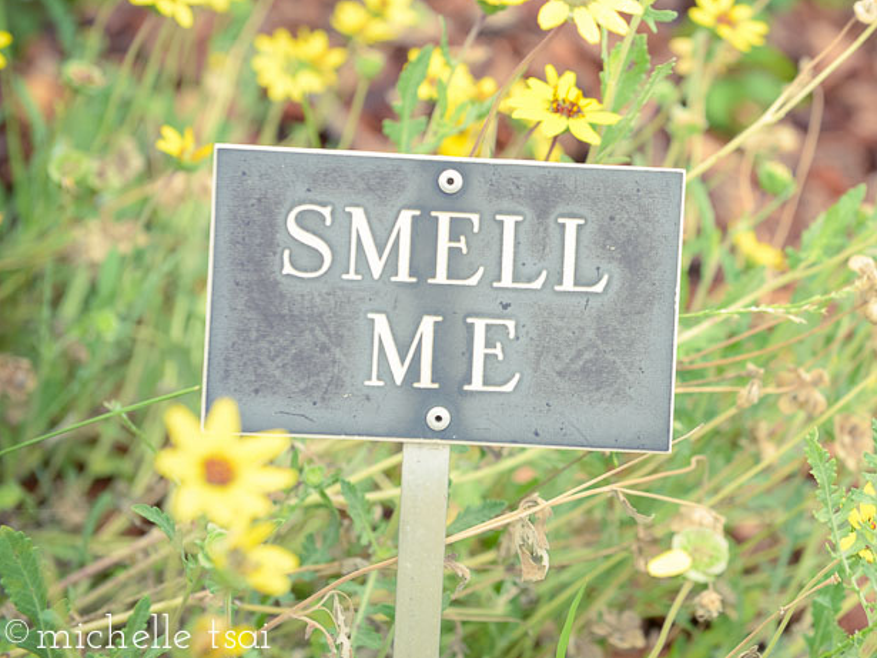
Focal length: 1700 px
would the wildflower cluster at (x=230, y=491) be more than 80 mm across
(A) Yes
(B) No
B
